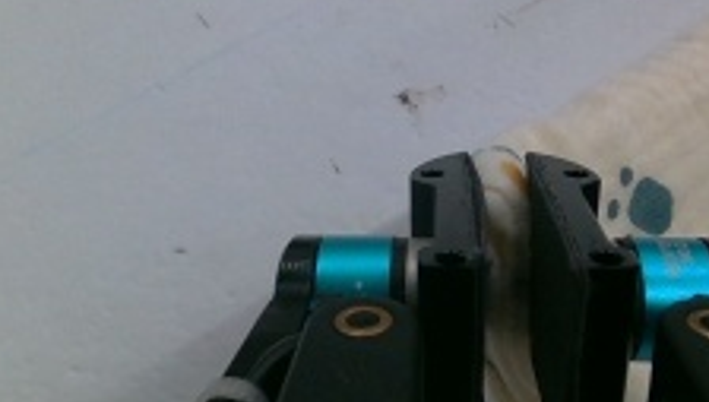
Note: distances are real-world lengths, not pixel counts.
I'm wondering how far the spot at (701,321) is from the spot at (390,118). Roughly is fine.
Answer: approx. 4 inches
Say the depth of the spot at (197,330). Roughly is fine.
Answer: approx. 6 inches
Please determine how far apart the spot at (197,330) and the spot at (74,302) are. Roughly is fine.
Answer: approx. 1 inch
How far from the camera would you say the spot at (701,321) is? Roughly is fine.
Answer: approx. 3 inches
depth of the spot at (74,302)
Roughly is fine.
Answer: approx. 6 inches
